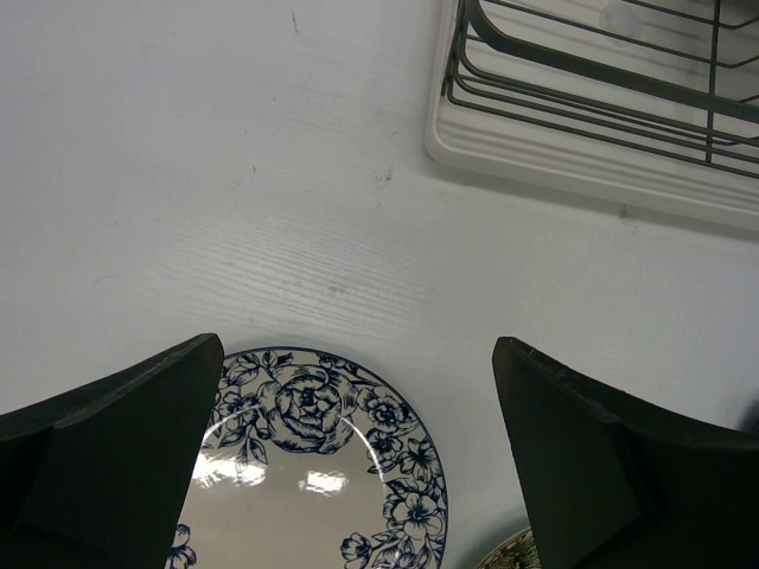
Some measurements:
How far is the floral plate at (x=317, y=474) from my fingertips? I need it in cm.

~19 centimeters

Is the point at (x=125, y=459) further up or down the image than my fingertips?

down

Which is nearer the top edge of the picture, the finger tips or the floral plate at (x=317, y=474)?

the finger tips

